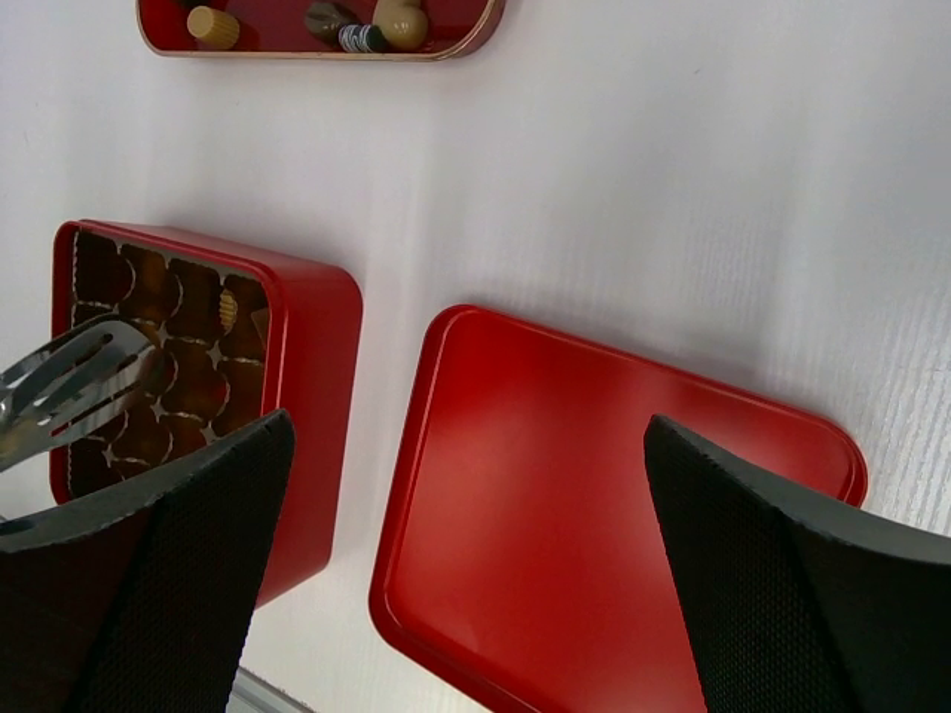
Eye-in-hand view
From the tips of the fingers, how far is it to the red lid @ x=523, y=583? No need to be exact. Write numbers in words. six inches
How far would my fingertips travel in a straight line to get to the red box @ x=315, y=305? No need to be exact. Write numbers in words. six inches
